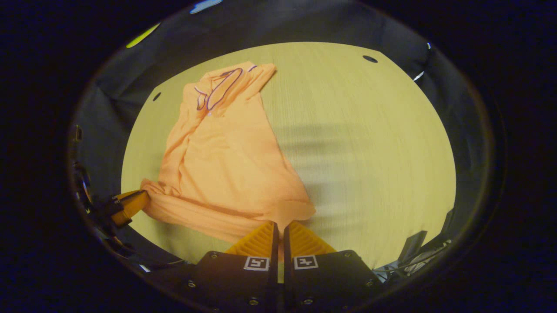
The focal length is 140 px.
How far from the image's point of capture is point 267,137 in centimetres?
20.8

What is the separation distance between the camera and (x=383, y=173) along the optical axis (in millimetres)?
161

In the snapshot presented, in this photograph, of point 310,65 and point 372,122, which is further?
point 310,65

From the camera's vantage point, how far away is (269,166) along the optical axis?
19.3 cm

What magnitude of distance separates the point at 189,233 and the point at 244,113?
26.9cm

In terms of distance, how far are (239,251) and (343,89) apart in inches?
12.37

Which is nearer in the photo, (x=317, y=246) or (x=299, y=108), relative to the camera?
(x=317, y=246)

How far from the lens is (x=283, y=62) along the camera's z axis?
27.6cm

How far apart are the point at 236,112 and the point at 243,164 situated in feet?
0.372

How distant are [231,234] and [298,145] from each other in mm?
178

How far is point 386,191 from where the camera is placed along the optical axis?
0.152 meters

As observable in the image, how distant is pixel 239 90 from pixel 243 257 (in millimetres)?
292

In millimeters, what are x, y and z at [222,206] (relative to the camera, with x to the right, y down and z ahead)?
(-83, 77, 182)

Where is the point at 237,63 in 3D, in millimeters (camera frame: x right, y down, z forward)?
(-126, -334, 311)

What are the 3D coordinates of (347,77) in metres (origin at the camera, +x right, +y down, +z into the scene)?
(0.151, -0.207, 0.227)

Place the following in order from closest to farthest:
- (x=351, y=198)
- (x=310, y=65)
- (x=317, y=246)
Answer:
(x=317, y=246) → (x=351, y=198) → (x=310, y=65)

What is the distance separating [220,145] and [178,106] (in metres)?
0.238

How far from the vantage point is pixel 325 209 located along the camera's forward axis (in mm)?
164

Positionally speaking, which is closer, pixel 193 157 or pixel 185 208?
pixel 185 208

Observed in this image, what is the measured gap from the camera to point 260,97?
23.9cm

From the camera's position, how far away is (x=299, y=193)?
0.174 meters

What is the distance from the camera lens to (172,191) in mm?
197

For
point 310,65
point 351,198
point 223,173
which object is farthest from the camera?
point 310,65
